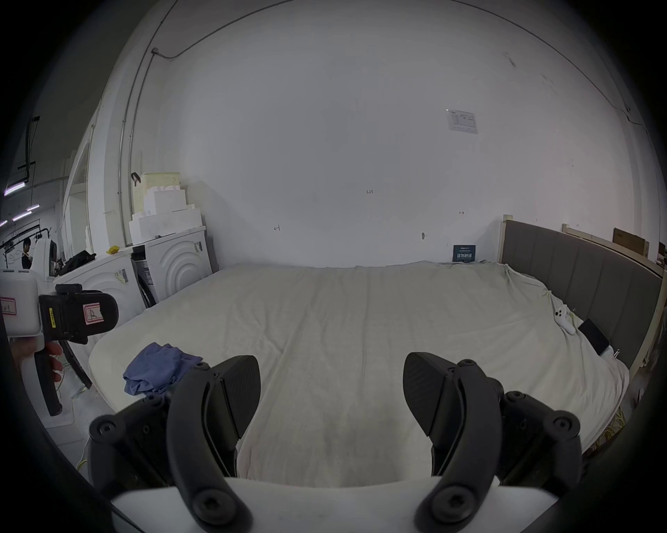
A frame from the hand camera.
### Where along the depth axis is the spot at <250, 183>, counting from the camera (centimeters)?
126.3 cm

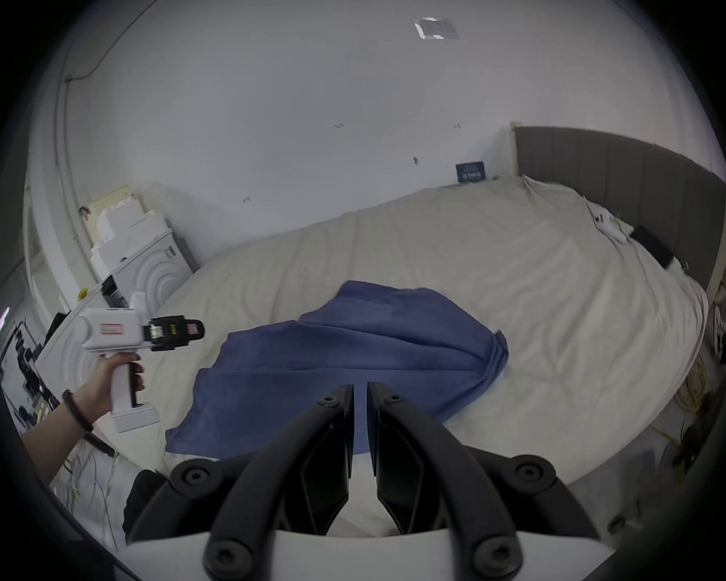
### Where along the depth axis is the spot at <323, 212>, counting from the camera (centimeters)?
119.3 cm

